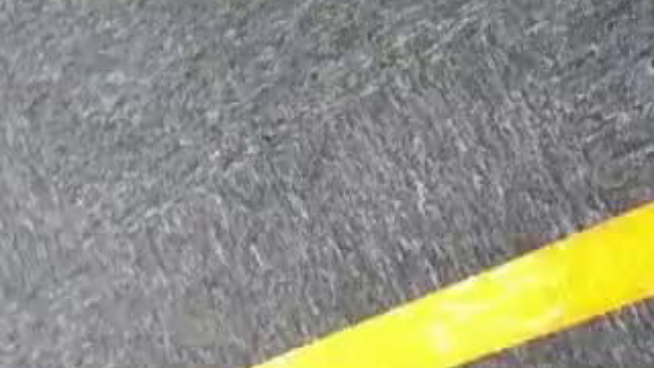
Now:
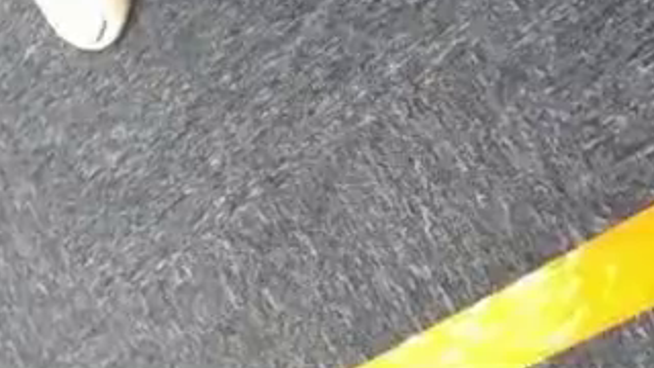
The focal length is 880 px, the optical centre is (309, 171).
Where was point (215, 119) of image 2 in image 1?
[216, 73]
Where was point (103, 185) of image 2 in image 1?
[97, 127]
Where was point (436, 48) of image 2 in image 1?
[446, 25]
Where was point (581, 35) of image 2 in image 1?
[594, 28]
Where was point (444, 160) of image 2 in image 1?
[444, 138]
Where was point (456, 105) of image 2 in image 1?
[461, 84]
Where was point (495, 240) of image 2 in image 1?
[487, 221]
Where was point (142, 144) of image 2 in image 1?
[140, 90]
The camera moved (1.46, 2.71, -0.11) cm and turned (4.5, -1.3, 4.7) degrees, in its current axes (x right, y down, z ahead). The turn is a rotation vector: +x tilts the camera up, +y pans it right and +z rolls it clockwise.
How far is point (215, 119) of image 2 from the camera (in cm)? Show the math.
In image 1: (216, 73)
Lens distortion: small
Corrected for the turn = (216, 73) rotated by (-4.5, 1.3, -4.7) degrees = (232, 150)
Parallax in y = 150 − 119 = 31 px
Pixels from centre = 150 − 171 = -21 px
Depth = (focal length × move down − pixels from centre × move ahead) / parallax = (880 × 2.71 − (-21) × (-0.11)) / 31 = (2384.8 − 2.31) / 31 = 2382.49 / 31 = 76.9 cm
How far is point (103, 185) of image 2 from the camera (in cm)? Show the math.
In image 1: (97, 127)
Lens distortion: small
Corrected for the turn = (97, 127) rotated by (-4.5, 1.3, -4.7) degrees = (118, 213)
Parallax in y = 213 − 185 = 28 px
Pixels from centre = 213 − 171 = 42 px
Depth = (focal length × move down − pixels from centre × move ahead) / parallax = (880 × 2.71 − 42 × (-0.11)) / 28 = (2384.8 − (-4.62)) / 28 = 2389.42 / 28 = 85.3 cm
